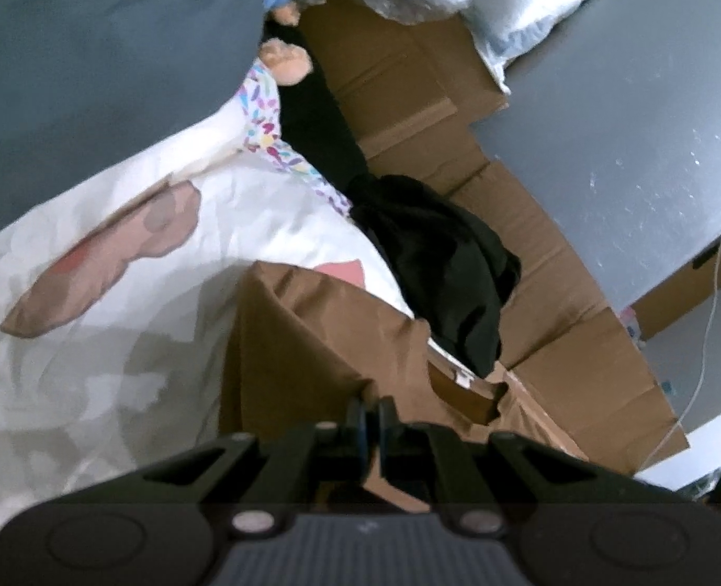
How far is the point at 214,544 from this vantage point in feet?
0.168

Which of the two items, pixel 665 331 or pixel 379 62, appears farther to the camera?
pixel 665 331

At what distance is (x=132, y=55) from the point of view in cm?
15.2

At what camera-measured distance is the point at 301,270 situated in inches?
11.72

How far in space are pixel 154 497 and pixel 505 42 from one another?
1.727 ft

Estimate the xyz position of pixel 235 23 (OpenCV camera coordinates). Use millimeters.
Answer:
(-88, -191, 216)

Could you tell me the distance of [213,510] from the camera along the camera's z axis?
62mm

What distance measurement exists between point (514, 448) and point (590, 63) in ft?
1.935

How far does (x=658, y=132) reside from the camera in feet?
1.406

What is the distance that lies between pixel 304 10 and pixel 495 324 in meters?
0.536

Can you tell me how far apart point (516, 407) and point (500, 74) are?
0.459m

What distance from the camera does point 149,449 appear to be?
194 millimetres

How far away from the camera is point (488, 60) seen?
41.6 cm

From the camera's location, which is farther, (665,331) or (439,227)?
(665,331)

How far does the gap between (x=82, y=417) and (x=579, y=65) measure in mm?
681

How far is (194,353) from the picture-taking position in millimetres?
234

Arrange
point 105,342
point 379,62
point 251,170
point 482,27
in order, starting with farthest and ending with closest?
1. point 379,62
2. point 482,27
3. point 251,170
4. point 105,342

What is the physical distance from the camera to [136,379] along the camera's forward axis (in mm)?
209

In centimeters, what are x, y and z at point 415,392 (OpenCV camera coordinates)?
(5.6, 10.1, 38.5)

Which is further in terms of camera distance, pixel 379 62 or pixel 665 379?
pixel 665 379

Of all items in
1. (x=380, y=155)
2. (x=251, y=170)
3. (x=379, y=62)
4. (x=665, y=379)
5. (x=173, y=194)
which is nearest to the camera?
(x=173, y=194)

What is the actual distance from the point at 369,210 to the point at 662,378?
833mm

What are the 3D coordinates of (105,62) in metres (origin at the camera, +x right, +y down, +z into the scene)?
(-0.129, -0.119, 0.139)
